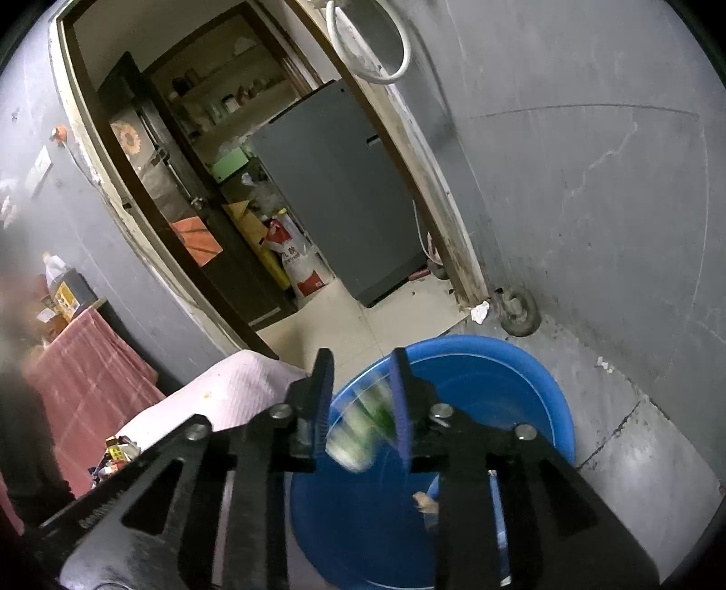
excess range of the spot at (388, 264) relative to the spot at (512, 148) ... 0.693 m
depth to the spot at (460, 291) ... 0.884 m
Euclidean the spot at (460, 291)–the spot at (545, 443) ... 0.874 m
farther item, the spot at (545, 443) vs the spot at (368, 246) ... The spot at (368, 246)
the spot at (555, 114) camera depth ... 0.291 m
